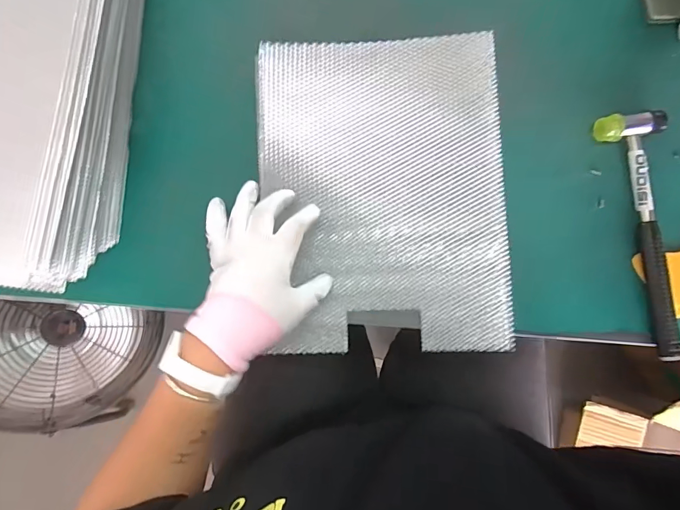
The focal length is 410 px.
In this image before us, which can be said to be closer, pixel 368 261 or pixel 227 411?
pixel 368 261

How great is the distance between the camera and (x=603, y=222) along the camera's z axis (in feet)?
1.37

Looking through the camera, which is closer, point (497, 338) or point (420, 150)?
point (497, 338)

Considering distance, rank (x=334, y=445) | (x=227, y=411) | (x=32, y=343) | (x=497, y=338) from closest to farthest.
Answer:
(x=334, y=445)
(x=497, y=338)
(x=227, y=411)
(x=32, y=343)

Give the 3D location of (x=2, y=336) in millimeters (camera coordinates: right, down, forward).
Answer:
(-676, 163, 823)

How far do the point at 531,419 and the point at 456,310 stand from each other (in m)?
0.23

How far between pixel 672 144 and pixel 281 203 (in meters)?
0.41

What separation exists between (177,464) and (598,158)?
49.6 centimetres

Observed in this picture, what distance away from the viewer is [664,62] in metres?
0.42

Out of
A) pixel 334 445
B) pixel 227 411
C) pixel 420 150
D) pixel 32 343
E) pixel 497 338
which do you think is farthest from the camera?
pixel 32 343

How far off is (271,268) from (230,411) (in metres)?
0.26

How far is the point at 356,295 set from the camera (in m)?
0.42

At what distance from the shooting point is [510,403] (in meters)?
0.53

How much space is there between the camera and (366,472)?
28.6 cm

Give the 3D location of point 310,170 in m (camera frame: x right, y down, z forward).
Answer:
(-0.031, -0.091, 0.439)

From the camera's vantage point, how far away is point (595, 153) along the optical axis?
0.42 meters

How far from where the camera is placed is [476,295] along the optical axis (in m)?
0.41

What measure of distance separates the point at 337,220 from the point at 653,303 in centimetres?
32.3

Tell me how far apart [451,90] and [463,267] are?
0.19 meters

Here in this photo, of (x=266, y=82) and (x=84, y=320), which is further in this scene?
(x=84, y=320)

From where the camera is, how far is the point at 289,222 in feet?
1.26

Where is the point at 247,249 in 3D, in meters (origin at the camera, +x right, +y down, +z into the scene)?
(-0.085, -0.005, 0.374)

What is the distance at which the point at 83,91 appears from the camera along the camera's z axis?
37.4 cm
